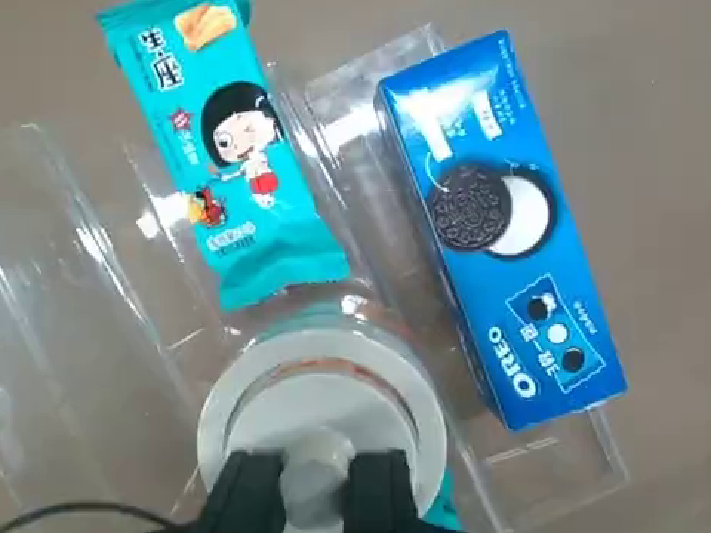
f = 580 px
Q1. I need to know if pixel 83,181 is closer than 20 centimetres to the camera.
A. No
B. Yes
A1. A

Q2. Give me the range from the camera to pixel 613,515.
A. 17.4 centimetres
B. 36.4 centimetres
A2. B

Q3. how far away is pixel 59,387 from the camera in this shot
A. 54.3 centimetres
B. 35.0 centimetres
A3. B

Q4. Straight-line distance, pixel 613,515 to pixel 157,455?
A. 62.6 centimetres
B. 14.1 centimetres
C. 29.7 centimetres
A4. C

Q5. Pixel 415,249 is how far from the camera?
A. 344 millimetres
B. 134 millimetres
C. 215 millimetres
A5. A

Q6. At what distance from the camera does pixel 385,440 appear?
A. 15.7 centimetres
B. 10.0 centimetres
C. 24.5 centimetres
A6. A

